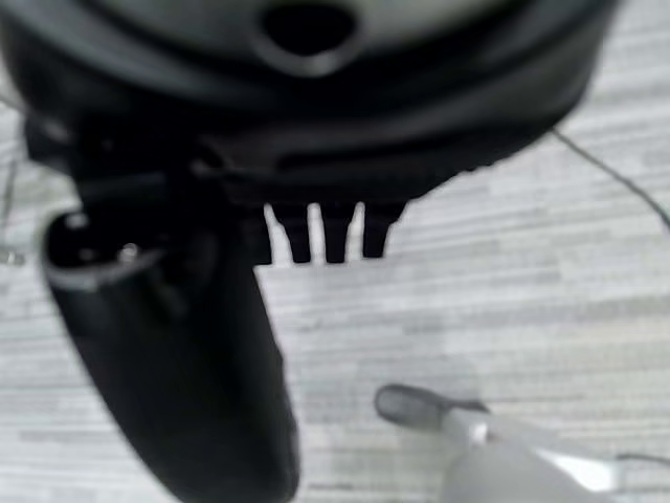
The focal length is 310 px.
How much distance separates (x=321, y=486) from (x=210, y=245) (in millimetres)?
688

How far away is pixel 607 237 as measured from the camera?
581 millimetres

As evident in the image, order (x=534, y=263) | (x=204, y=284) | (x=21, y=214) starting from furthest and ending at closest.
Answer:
(x=21, y=214), (x=534, y=263), (x=204, y=284)

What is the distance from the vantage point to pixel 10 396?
0.977 metres

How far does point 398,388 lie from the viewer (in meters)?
0.595

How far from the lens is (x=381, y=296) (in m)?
0.637

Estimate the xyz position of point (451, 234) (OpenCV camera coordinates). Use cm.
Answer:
(23.9, -5.7, 64.2)

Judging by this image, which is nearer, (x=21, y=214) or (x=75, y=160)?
(x=75, y=160)

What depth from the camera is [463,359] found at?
585 mm

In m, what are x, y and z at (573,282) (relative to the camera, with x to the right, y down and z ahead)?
(0.439, 0.037, 0.581)

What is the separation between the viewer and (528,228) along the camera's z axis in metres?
0.613

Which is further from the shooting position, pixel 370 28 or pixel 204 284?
pixel 204 284

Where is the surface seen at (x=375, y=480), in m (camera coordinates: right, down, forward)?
(0.076, 0.400, 0.582)

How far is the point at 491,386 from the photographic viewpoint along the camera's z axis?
1.877 feet

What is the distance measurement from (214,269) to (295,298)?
625mm

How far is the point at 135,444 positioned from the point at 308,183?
71mm

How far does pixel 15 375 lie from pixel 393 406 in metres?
1.193

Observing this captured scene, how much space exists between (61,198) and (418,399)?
4.198ft

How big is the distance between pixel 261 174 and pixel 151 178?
0.063 ft

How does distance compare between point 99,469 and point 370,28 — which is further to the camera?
point 99,469

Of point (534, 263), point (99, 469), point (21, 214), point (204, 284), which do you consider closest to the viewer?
point (204, 284)

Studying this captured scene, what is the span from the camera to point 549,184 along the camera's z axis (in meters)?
0.626

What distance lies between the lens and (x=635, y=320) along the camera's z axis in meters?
0.549
